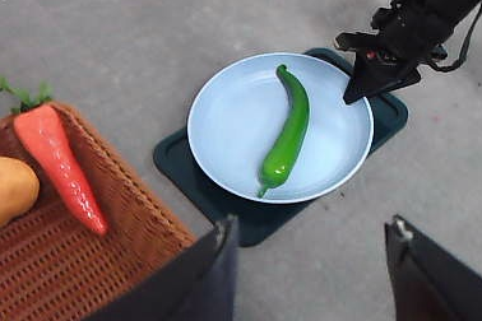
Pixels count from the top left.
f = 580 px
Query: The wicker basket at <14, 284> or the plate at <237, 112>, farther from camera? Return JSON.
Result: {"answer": "plate"}
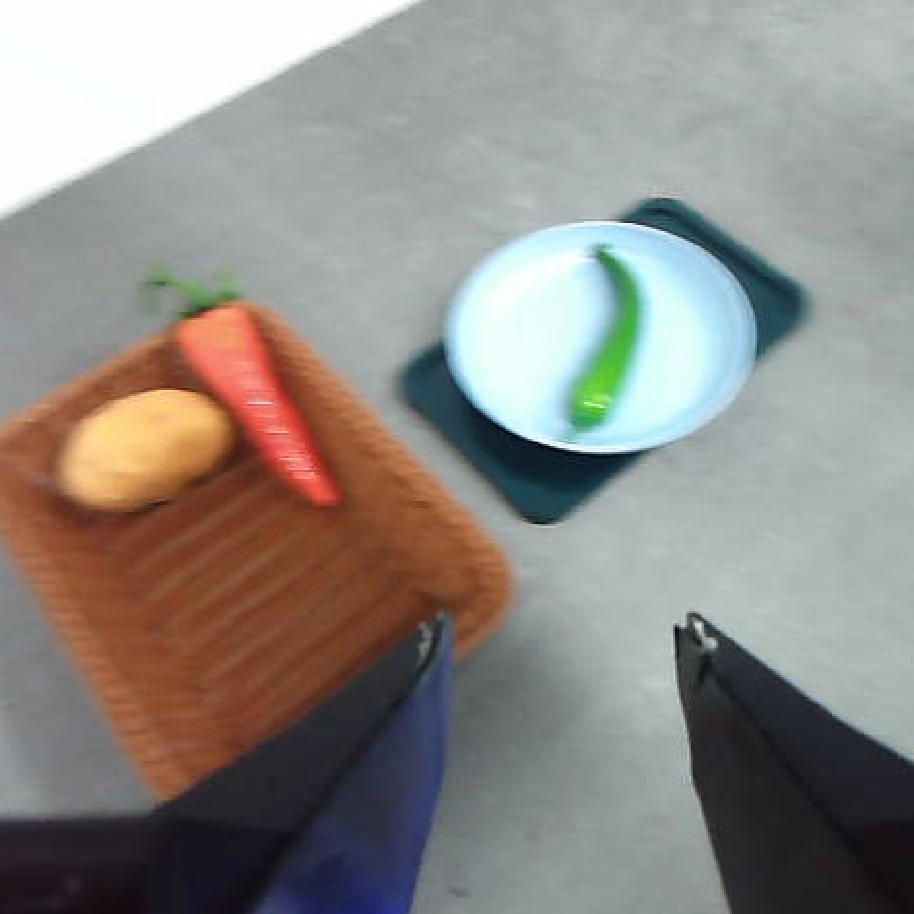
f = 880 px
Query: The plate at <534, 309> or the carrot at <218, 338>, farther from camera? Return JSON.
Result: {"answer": "plate"}
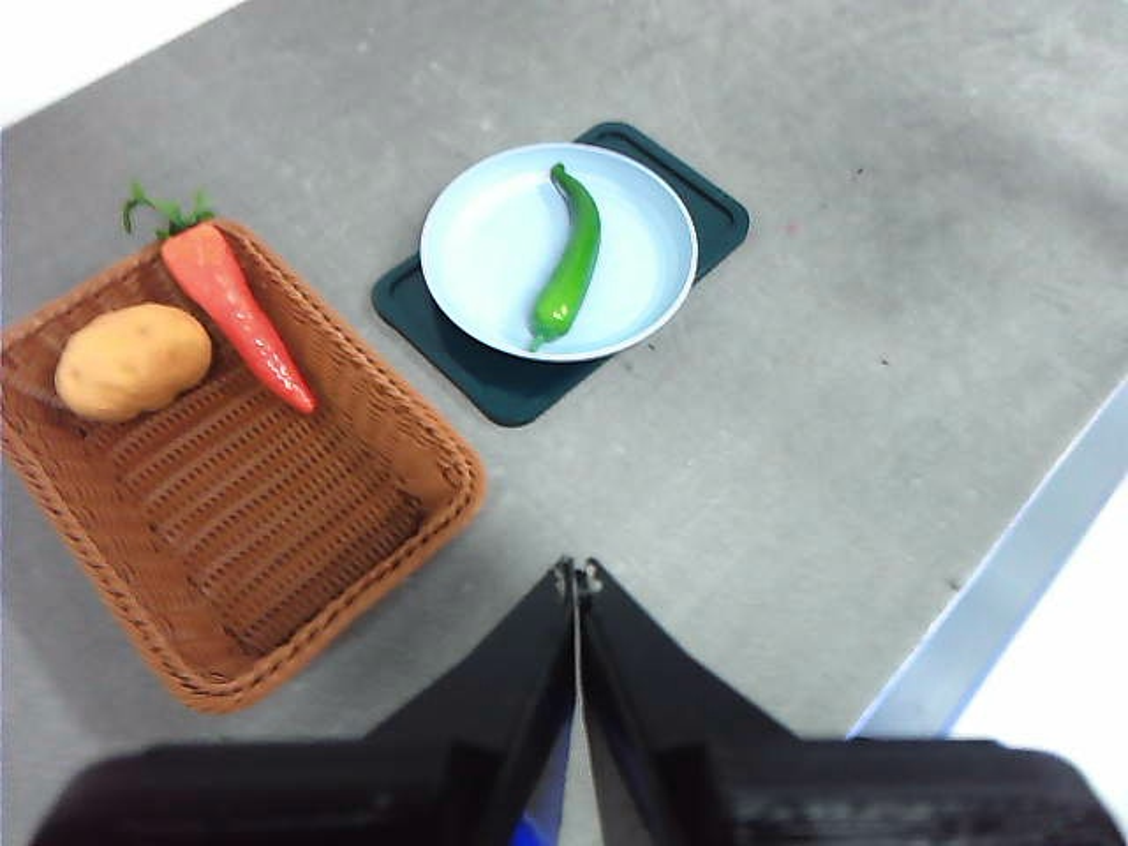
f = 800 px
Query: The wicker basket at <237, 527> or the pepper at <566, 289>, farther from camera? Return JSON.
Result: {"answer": "pepper"}
